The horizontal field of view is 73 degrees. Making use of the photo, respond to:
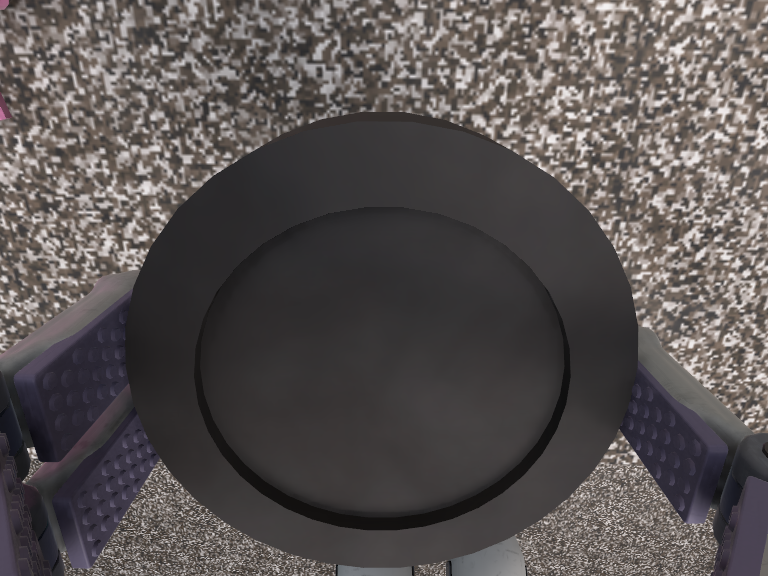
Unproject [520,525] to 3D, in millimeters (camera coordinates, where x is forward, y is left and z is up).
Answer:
(128, -34, -59)

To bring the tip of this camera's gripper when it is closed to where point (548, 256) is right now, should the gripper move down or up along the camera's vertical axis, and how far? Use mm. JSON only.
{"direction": "up", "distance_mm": 25}

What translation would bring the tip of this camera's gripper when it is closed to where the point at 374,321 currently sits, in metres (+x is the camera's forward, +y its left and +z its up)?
(-0.023, 0.002, 0.012)

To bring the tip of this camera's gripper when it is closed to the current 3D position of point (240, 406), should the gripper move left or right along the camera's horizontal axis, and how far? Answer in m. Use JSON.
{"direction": "left", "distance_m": 0.032}

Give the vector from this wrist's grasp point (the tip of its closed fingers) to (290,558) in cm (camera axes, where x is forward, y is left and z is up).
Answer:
(131.5, 26.1, -73.8)

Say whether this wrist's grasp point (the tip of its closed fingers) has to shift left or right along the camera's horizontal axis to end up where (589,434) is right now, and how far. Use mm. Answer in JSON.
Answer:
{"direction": "right", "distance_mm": 47}

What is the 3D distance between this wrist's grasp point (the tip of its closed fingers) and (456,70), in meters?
0.15

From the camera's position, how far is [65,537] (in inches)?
3.82

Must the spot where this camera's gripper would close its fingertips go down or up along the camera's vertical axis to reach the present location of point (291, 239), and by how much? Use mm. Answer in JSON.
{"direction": "up", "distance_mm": 28}

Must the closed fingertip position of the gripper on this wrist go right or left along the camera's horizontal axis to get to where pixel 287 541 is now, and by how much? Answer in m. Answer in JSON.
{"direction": "left", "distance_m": 0.024}

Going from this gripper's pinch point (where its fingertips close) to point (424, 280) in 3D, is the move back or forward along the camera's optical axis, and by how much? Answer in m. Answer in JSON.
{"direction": "back", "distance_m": 0.026}

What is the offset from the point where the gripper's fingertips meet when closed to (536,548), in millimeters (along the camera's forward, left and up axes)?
(1297, -422, -701)

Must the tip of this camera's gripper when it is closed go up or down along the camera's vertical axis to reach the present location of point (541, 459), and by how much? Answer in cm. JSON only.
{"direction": "down", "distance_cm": 2.1}

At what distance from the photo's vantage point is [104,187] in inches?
9.78

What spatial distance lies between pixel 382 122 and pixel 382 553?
104mm

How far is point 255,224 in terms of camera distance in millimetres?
97

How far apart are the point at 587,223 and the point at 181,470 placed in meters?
0.10

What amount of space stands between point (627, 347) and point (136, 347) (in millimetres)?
103

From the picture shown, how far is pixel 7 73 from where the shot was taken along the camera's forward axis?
0.752ft

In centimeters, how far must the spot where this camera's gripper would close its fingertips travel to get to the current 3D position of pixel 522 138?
15.3
